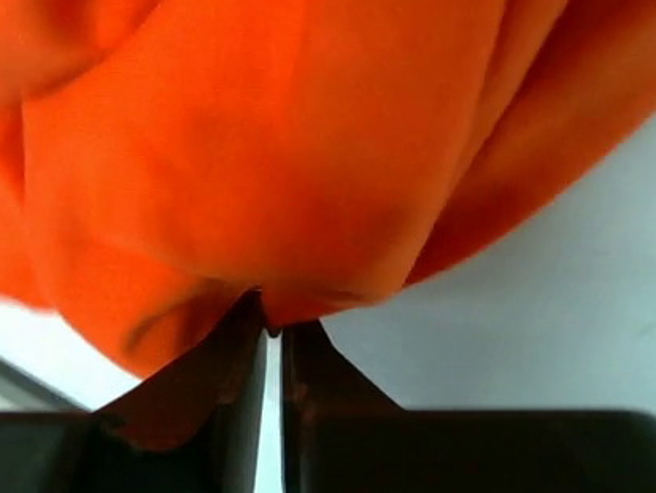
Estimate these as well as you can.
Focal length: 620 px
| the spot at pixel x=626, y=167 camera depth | 4.3 inches |
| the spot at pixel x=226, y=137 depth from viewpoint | 4.8 inches |
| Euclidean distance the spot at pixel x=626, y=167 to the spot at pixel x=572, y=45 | 0.9 inches |
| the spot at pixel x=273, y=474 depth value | 8.8 inches |
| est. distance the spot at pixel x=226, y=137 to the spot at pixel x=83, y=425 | 3.4 inches |
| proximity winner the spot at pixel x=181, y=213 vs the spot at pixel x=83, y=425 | the spot at pixel x=83, y=425 |
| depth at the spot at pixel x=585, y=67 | 3.9 inches |
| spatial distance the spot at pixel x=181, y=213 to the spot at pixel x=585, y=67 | 3.2 inches |
